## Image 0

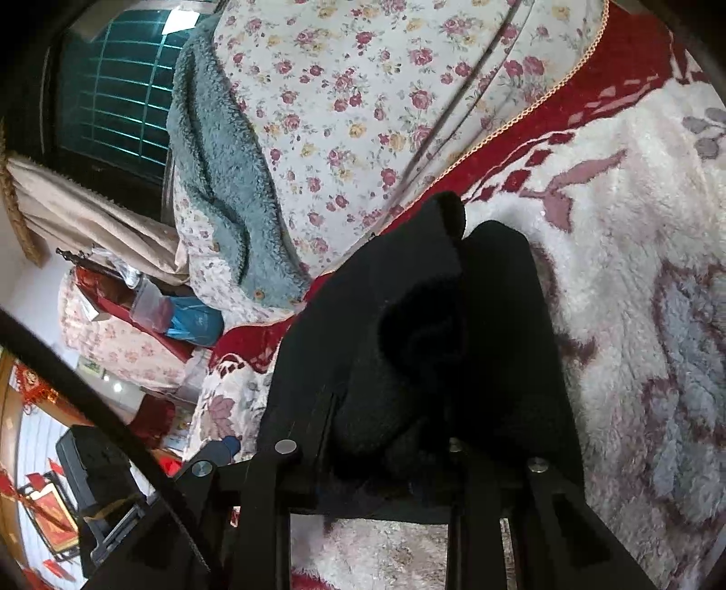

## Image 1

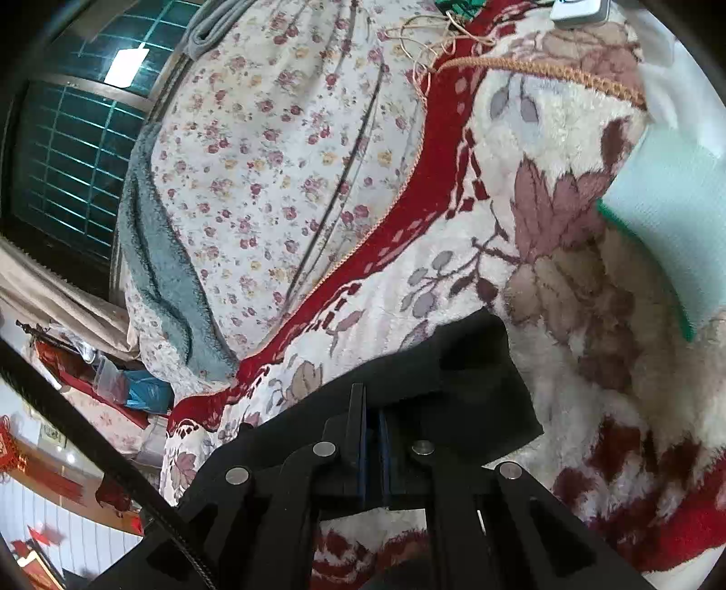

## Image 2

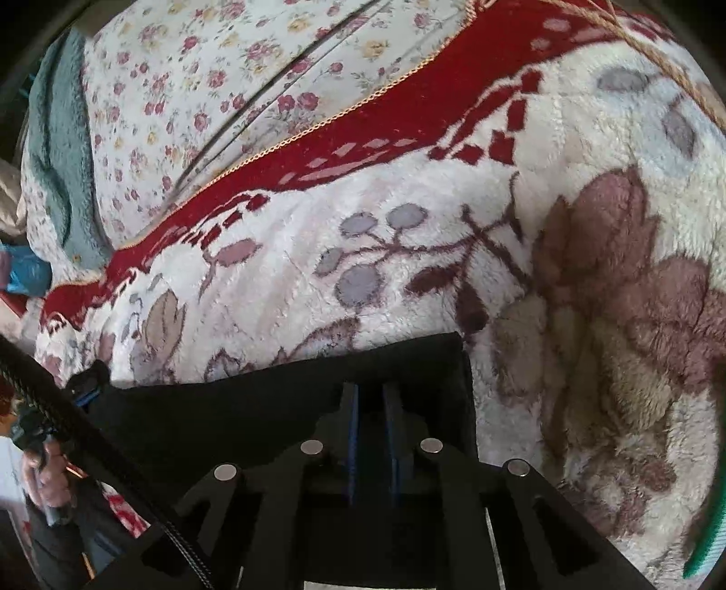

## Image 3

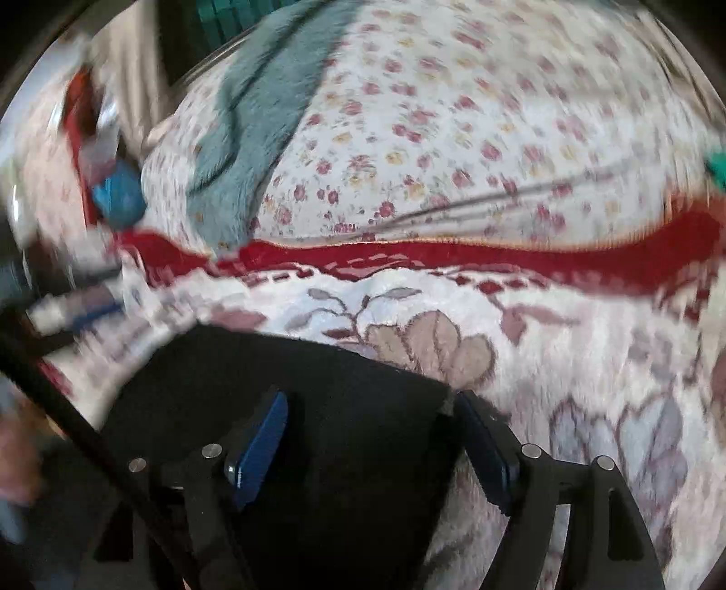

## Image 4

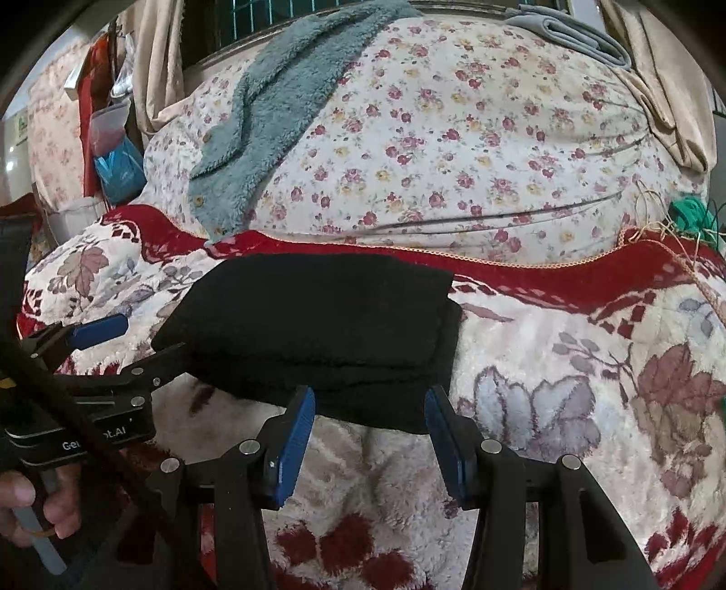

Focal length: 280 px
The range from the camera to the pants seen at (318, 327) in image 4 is 17.6 centimetres.
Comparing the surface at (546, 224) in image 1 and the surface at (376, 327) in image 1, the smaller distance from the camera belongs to the surface at (546, 224) in image 1.
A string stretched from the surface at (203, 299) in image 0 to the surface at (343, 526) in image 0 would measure 100.2 centimetres.
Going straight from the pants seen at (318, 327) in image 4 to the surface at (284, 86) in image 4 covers 58.5 centimetres.
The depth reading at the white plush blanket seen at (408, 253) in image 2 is 15.2 centimetres.
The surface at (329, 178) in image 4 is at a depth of 46.1 centimetres.
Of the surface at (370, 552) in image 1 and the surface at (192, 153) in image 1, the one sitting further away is the surface at (192, 153) in image 1.
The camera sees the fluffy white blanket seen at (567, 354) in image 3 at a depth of 15.4 centimetres.
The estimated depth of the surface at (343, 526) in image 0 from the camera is 15.1 centimetres.
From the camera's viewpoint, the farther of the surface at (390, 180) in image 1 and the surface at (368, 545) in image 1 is the surface at (390, 180) in image 1.
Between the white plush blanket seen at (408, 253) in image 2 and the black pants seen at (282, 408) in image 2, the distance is 10.6 centimetres.
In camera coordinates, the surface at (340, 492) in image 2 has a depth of 6.5 centimetres.
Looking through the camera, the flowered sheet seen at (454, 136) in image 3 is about 32.4 centimetres away.
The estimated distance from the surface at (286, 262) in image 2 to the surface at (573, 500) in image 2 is 21.2 centimetres.
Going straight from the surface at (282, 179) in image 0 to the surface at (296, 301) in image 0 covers 25.6 centimetres.
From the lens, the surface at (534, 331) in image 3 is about 17.9 centimetres away.
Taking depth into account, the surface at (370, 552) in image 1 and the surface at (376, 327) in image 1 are 22.1 centimetres apart.
